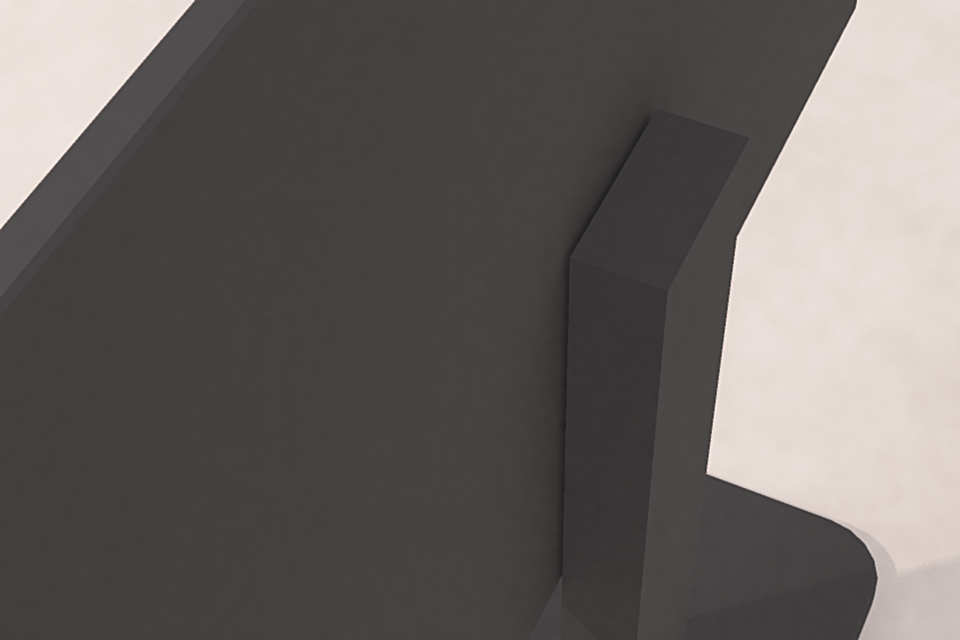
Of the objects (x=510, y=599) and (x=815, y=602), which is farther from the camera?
(x=815, y=602)

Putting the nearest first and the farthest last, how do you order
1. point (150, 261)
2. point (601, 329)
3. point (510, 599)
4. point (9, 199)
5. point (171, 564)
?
1. point (150, 261)
2. point (171, 564)
3. point (601, 329)
4. point (510, 599)
5. point (9, 199)

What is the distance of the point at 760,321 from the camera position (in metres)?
0.79

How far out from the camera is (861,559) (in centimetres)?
69.8

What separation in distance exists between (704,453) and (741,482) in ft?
0.58

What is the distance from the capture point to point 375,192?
314mm

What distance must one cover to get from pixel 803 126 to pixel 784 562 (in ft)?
0.80

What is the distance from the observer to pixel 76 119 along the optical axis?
0.87 m

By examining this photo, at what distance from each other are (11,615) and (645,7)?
0.24m

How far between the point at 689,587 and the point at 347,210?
0.35 meters

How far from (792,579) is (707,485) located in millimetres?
51

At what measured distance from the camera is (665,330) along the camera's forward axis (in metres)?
0.45

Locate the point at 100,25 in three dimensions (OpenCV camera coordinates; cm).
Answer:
(-18.7, -14.5, 91.2)

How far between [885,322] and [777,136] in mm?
163

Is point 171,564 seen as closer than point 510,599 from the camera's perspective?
Yes

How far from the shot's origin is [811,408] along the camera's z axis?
755mm

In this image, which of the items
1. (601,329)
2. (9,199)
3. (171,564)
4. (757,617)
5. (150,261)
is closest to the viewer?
(150,261)

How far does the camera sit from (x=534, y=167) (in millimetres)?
394

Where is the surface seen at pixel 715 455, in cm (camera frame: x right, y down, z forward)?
(9.4, 5.4, 74.2)

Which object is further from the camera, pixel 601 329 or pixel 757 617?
pixel 757 617

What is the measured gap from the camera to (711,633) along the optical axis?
0.68 meters

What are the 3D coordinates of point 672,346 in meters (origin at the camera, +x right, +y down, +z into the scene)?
(0.048, 0.007, 0.459)

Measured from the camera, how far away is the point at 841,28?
700 millimetres
